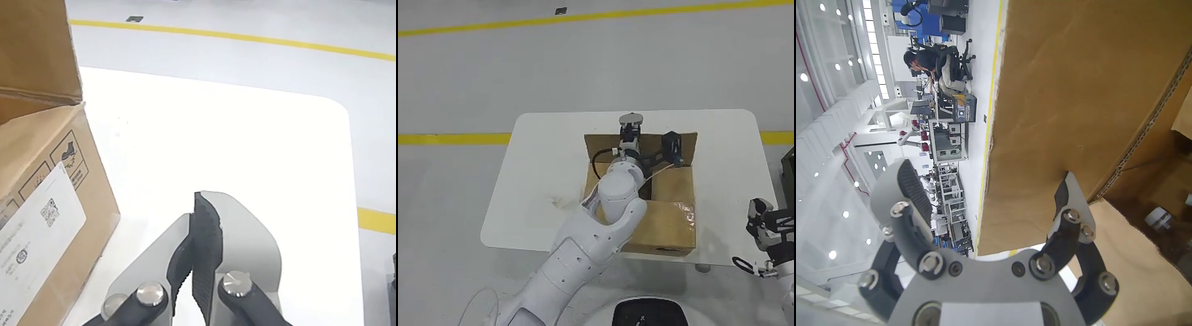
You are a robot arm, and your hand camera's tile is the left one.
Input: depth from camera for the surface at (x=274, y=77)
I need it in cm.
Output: Estimated at 186.7 centimetres.
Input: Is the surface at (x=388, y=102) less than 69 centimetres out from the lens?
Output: Nope.
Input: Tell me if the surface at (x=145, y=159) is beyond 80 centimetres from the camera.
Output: Nope.
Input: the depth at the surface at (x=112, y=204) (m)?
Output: I'd estimate 0.343 metres.
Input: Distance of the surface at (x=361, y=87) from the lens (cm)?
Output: The surface at (x=361, y=87) sits about 180.1 centimetres away.
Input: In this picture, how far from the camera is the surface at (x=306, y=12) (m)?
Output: 2.569 metres or so.
